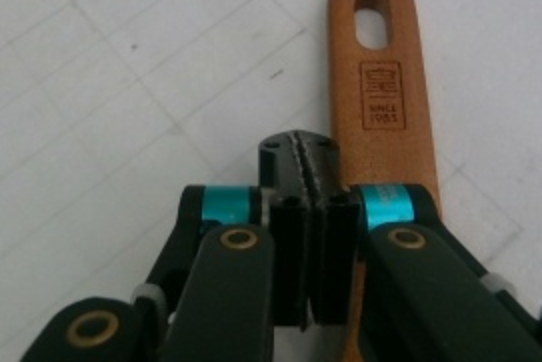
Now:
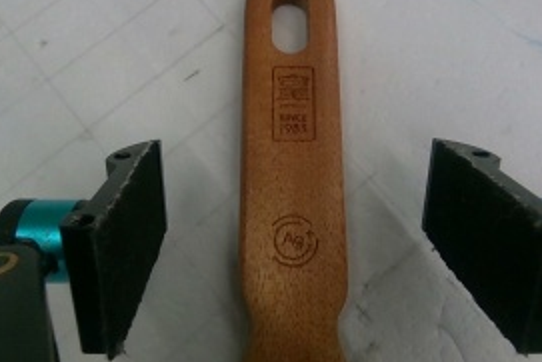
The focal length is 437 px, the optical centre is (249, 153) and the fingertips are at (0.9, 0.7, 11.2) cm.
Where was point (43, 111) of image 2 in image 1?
[134, 107]
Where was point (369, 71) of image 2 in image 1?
[450, 68]
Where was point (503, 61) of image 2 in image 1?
out of view
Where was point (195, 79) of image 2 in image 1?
[279, 77]
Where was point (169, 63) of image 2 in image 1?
[253, 63]
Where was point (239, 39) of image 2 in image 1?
[321, 39]
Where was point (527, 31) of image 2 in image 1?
out of view
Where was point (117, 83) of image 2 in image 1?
[204, 81]
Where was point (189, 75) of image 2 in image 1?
[273, 73]
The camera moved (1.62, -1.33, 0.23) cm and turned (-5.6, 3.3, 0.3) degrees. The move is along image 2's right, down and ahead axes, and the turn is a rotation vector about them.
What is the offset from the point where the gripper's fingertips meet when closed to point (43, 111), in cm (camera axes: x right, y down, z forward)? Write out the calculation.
In image 1: (134, 107)
Lens distortion: small
With the camera's turn undone = (134, 107) rotated by (5.6, -3.3, -0.3) degrees = (104, 63)
Parallax in x = 104 - 43 = 61 px
Pixels from centre = 104 - 249 = -145 px
Depth = (focal length × move right - pixels from centre × move ahead) / parallax = (437 × 1.62 - (-145) × 0.23) / 61 = (707.94 - (-33.35)) / 61 = 741.29 / 61 = 12.2 cm
Right of the camera = (x - centre x) × depth / focal length = (43 - 249) × 12.2 / 437 = -5.8 cm
Down from the camera = (y - centre y) × depth / focal length = (111 - 153) × 12.2 / 437 = -1.2 cm
From the fingertips = (right, down, depth) - fingertips = (-5.8, -1.2, 12.2) - (0.9, 0.7, 11.2) = (-6.7, -1.9, 1.0) cm
Would the fingertips close on that exact spot? no
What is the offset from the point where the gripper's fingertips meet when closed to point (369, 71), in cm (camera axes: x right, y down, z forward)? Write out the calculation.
In image 1: (450, 68)
Lens distortion: small
With the camera's turn undone = (450, 68) rotated by (5.6, -3.3, -0.3) degrees = (424, 24)
Parallax in x = 424 - 369 = 55 px
Pixels from centre = 424 - 249 = 175 px
Depth = (focal length × move right - pixels from centre × move ahead) / parallax = (437 × 1.62 - 175 × 0.23) / 55 = (707.94 - 40.25) / 55 = 667.69 / 55 = 12.1 cm
Right of the camera = (x - centre x) × depth / focal length = (369 - 249) × 12.1 / 437 = 3.3 cm
Down from the camera = (y - centre y) × depth / focal length = (71 - 153) × 12.1 / 437 = -2.3 cm
From the fingertips = (right, down, depth) - fingertips = (3.3, -2.3, 12.1) - (0.9, 0.7, 11.2) = (2.4, -3.0, 0.9) cm
Would the fingertips close on that exact spot? no
